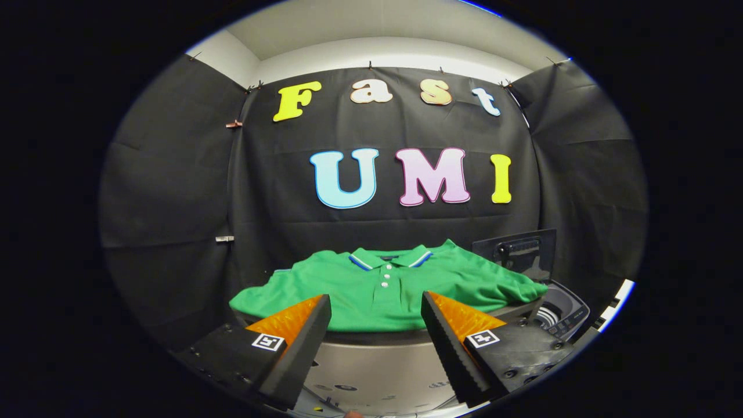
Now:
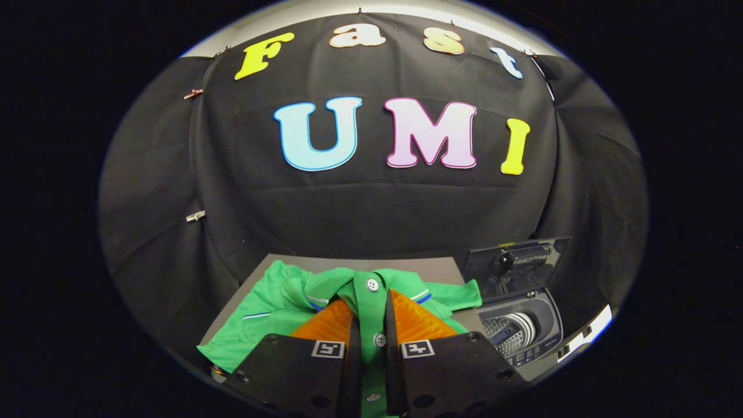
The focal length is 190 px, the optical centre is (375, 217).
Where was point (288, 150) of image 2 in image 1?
[321, 190]
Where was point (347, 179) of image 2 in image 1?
[368, 216]
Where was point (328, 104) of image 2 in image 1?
[353, 154]
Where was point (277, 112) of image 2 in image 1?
[312, 157]
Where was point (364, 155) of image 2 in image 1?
[382, 196]
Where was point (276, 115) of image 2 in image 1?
[312, 159]
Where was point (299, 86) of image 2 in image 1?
[330, 136]
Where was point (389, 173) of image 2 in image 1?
[402, 211]
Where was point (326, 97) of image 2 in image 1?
[351, 148]
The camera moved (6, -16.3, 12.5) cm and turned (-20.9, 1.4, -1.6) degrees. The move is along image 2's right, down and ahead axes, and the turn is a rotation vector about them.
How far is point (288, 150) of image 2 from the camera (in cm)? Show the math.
In image 1: (321, 190)
Lens distortion: too large to triangulate
Estimated depth ≈ 63.1 cm
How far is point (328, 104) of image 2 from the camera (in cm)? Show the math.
In image 1: (353, 154)
Lens distortion: too large to triangulate
Estimated depth ≈ 56.1 cm
